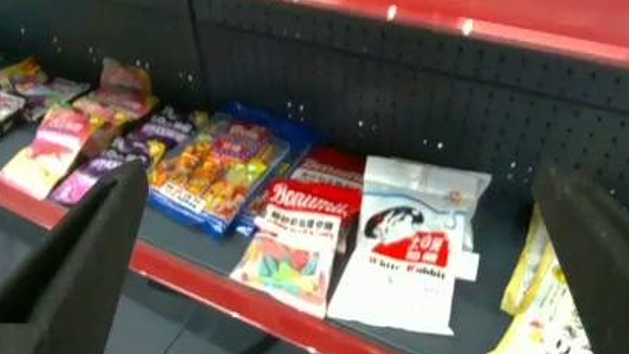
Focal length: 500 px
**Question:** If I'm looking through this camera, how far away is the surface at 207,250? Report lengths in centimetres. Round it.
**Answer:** 66

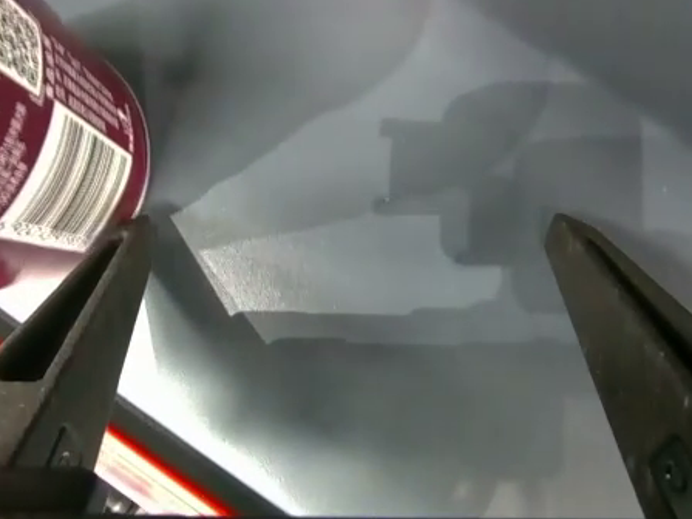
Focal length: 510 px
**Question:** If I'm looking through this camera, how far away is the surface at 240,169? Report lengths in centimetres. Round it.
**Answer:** 14

